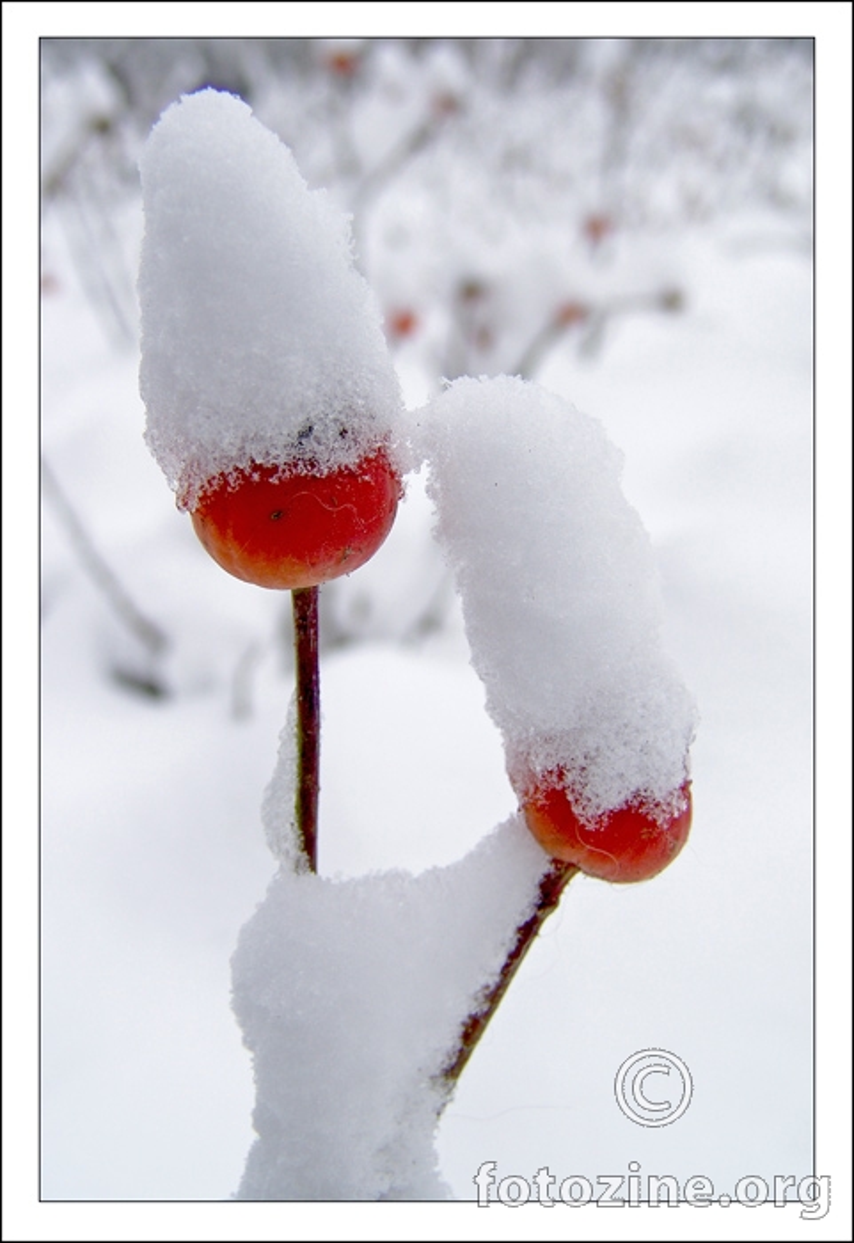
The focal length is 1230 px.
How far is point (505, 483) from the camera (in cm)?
9.4
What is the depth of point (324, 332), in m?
0.086
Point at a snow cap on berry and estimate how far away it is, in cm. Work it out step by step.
Location: (556, 593)
Opposite edges: (482, 380), (627, 799)
Size in pixels = sqrt((627 - 482)^2 + (799 - 380)^2) = 443 px
Real size: about 3.5 cm
Depth = focal length * real size / size in pixels = 1230 * 3.5 / 443 = 9.7 cm
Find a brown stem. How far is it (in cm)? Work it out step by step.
Location: (306, 720)
Opposite edges: (306, 588), (313, 869)
Size in pixels = sqrt((313 - 306)^2 + (869 - 588)^2) = 281 px
Real size: about 2.2 cm
Depth = focal length * real size / size in pixels = 1230 * 2.2 / 281 = 9.6 cm
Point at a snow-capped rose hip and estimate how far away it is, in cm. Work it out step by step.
Location: (299, 521)
Opposite edges: (199, 537), (396, 503)
Size in pixels = sqrt((396 - 199)^2 + (537 - 503)^2) = 200 px
Real size: about 1.4 cm
Depth = focal length * real size / size in pixels = 1230 * 1.4 / 200 = 8.6 cm
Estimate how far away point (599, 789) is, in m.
0.096
